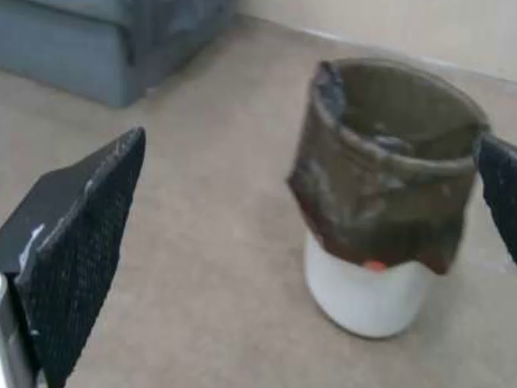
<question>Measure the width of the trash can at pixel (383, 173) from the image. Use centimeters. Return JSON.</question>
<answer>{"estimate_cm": 23.1}</answer>
